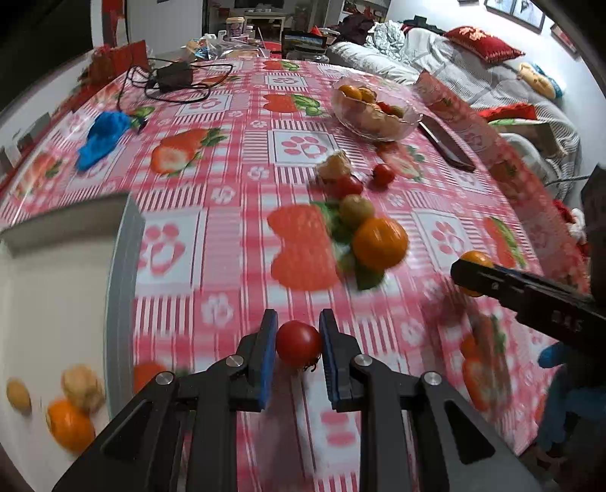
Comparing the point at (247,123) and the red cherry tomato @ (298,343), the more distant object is the point at (247,123).
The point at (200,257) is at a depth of 15 centimetres.
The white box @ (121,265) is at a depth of 11 centimetres.
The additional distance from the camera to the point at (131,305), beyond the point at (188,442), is 3 centimetres.
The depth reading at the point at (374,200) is 20 centimetres.
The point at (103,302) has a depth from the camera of 12 centimetres.
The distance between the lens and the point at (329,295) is 15 centimetres.
